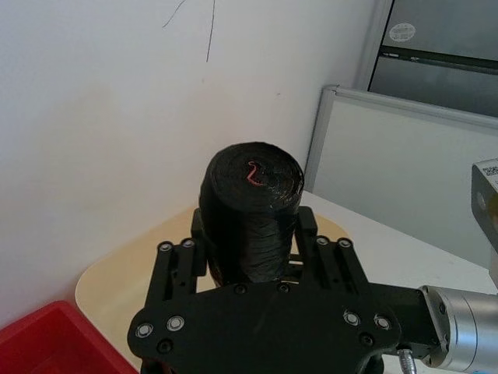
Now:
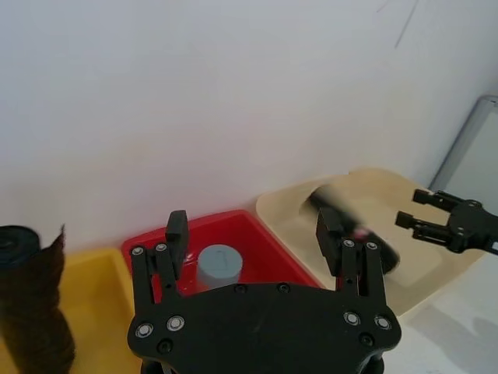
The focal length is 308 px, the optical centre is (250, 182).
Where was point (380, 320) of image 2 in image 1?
on the gripper
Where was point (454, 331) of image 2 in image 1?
hidden
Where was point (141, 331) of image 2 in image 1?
on the gripper
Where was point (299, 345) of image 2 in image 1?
on the gripper
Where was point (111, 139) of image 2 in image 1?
out of view
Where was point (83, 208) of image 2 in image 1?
out of view
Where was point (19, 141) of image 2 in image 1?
out of view
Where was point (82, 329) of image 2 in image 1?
out of view
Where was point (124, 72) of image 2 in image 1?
out of view
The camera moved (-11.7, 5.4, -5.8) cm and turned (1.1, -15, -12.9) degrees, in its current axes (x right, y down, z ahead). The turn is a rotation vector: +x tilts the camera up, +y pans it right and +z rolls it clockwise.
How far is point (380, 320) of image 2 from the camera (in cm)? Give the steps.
Match in image 1: it moves with the camera, so can't triangulate
Depth ≈ 10.0 cm
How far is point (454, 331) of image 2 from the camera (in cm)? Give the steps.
Match in image 1: hidden, so can't triangulate
Depth ≈ 41.8 cm
